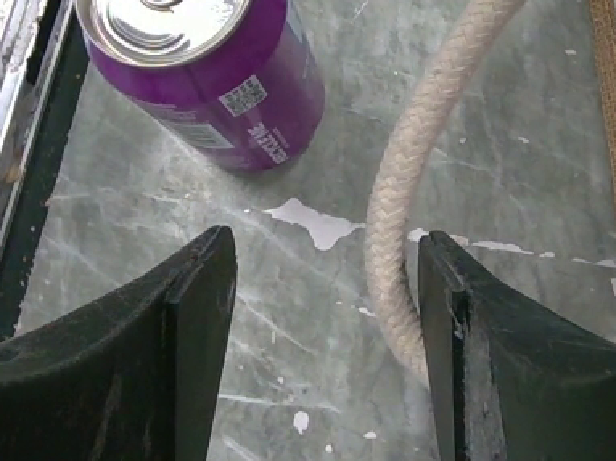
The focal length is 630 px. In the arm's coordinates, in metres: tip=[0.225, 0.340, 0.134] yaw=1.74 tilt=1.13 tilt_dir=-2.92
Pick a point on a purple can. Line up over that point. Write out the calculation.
Purple can: at (185, 10)
Where the gripper would land: (370, 275)
Gap right in the image ≈ -0.046 m
Gap up in the image ≈ 0.066 m
Image right, in the arm's axes = (cos(yaw), sin(yaw)) = (cos(1.74), sin(1.74)) = (-0.168, 0.986)
Image up, in the arm's axes = (-sin(yaw), cos(yaw)) = (-0.986, -0.168)
Move = gap right * image right + gap up * image up = -0.046 * (-0.168, 0.986) + 0.066 * (-0.986, -0.168) = (-0.057, -0.056) m
New position = tip + move = (0.225, 0.340) + (-0.057, -0.056) = (0.168, 0.284) m
Distance to move = sqrt((-0.057)^2 + (-0.056)^2) = 0.080 m
Lined up already (within 0.02 m)? 0.080 >= 0.02, so no
